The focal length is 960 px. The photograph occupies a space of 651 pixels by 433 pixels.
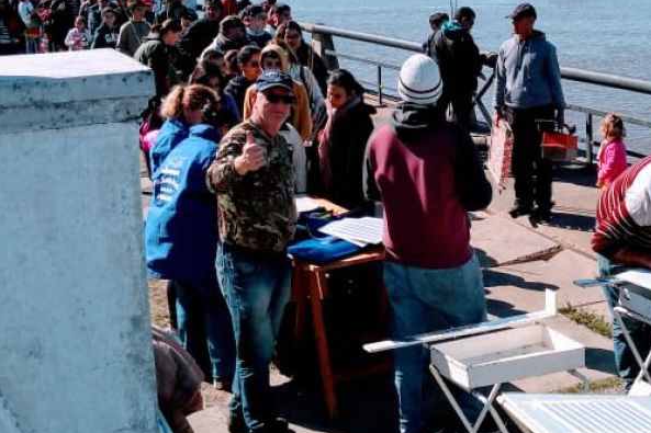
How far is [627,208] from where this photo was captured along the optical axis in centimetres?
429

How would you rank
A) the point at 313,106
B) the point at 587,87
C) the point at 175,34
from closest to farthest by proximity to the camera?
the point at 313,106 < the point at 175,34 < the point at 587,87

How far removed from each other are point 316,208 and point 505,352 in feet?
6.47

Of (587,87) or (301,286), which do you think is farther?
(587,87)

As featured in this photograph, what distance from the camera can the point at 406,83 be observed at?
4312 mm

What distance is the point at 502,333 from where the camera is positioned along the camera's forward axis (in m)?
4.14

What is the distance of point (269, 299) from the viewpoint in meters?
4.61

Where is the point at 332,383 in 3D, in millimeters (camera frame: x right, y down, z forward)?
(36, 867, 5036)

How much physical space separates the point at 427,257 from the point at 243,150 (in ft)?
3.25

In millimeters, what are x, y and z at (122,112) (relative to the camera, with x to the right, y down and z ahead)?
(-450, -232, 2155)

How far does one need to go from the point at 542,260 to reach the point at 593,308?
1079 millimetres

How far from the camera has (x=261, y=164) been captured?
4.33m

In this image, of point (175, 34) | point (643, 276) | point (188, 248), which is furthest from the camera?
point (175, 34)

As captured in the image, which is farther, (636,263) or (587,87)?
(587,87)

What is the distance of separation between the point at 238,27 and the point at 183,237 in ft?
14.8

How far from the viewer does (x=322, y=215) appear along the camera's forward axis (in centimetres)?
570

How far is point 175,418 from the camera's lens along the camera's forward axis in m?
3.01

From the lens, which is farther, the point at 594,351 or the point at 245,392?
the point at 594,351

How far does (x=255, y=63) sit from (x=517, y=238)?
2.54 meters

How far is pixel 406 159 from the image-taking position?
4.40 metres

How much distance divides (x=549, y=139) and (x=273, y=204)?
4063mm

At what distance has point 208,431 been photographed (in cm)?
499

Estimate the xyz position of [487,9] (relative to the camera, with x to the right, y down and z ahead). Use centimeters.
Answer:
(750, -960, 4369)
